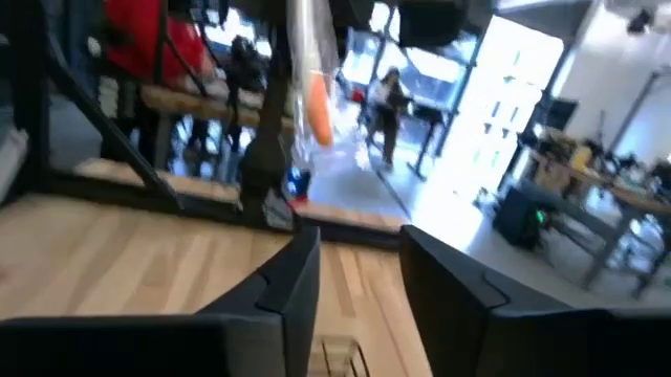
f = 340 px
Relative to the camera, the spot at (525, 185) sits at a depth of 330 centimetres.
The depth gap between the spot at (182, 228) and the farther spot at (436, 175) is 382 centimetres.
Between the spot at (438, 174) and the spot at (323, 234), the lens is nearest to the spot at (323, 234).
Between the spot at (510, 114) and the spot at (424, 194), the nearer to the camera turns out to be the spot at (424, 194).
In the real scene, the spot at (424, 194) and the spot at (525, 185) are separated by 99 centimetres, point to point.
